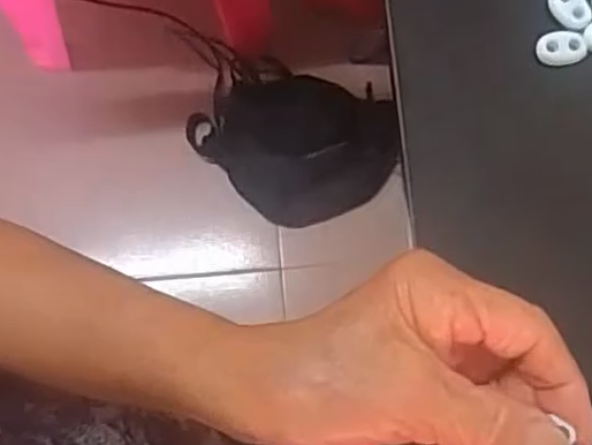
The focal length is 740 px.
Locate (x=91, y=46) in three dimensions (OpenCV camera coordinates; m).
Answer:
(-0.319, -0.273, 1.153)

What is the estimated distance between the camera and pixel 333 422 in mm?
237

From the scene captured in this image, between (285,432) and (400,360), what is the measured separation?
0.151ft

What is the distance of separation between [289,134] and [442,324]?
2.920ft

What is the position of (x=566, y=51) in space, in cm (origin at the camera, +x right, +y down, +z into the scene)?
(12.3, -7.8, 33.7)

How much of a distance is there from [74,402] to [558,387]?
25.2 centimetres

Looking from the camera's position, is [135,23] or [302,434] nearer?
[302,434]

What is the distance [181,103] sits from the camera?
1162 millimetres

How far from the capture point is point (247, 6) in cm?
105.3

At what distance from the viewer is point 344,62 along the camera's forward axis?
1161 mm

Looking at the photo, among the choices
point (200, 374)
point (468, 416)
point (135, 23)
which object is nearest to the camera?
point (468, 416)

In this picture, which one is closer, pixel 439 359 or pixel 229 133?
pixel 439 359

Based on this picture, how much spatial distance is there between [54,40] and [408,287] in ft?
3.49

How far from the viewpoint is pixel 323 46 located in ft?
3.71

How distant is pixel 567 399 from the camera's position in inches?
9.78

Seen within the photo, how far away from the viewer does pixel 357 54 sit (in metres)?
1.15

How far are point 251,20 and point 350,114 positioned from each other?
200 millimetres

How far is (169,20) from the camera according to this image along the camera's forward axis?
1.07 meters

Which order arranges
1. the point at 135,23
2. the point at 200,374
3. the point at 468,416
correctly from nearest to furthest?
the point at 468,416, the point at 200,374, the point at 135,23

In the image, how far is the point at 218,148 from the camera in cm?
114.2

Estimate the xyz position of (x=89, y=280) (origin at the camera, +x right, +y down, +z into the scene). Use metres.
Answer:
(-0.088, 0.025, 0.313)

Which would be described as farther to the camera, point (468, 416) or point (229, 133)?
point (229, 133)

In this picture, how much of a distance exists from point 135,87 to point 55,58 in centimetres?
13.4
